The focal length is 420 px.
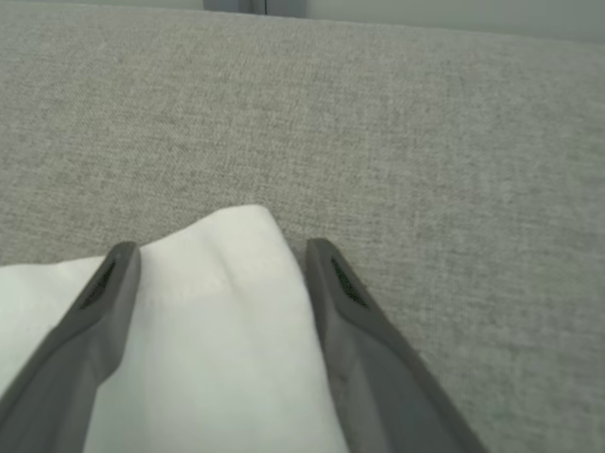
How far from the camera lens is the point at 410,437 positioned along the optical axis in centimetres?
6.7

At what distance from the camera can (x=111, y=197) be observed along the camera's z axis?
116 mm

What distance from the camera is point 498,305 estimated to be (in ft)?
0.39

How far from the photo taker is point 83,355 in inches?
2.65

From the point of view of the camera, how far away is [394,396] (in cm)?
7.2

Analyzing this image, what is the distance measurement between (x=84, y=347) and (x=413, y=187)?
0.325 feet

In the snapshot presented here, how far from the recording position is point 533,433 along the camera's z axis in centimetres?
10.5

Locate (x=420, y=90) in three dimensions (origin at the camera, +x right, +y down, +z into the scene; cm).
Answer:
(3.8, -4.5, 14.9)

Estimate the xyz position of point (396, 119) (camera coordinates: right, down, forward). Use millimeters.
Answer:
(29, -34, 143)

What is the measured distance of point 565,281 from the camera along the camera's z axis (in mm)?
123

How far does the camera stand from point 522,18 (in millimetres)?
409

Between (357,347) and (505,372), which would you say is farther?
(505,372)

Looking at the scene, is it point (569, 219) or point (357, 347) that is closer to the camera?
point (357, 347)

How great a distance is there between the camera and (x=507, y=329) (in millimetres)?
115

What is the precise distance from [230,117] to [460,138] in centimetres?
7.1

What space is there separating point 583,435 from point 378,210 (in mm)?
68

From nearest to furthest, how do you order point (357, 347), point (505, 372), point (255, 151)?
point (357, 347)
point (505, 372)
point (255, 151)

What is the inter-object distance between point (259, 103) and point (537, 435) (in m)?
0.12

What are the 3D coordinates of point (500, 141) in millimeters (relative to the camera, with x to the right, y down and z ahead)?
(59, -26, 142)

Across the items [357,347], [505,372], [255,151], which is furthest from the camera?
[255,151]

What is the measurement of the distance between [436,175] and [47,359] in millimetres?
113

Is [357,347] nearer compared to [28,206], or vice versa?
[357,347]
